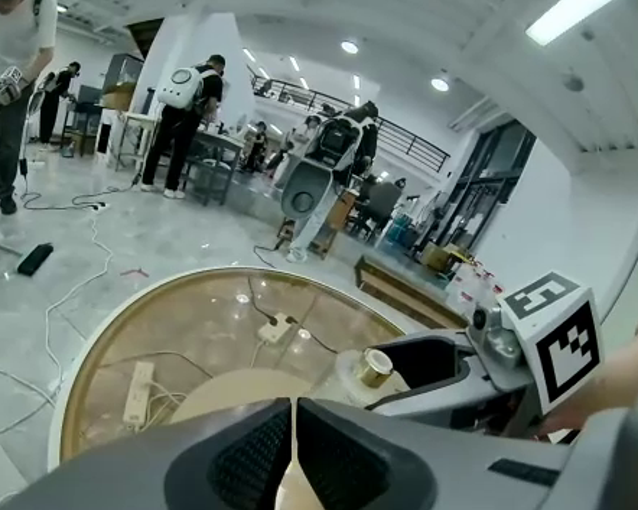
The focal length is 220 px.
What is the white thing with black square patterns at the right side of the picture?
It's a block with printed fiducial markers on its faces.
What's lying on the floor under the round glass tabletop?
Power strips and cables
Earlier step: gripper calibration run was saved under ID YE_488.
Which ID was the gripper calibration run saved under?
YE_488
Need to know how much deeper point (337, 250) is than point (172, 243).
1475 mm
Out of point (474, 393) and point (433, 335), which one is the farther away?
Point (433, 335)
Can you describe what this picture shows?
A wide-angle gripper view over a round glass table in a bright workshop, with several people wearing backpack-like gear standing at tables in the background.
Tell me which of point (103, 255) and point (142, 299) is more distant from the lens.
Point (103, 255)
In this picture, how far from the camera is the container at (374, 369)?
165 mm
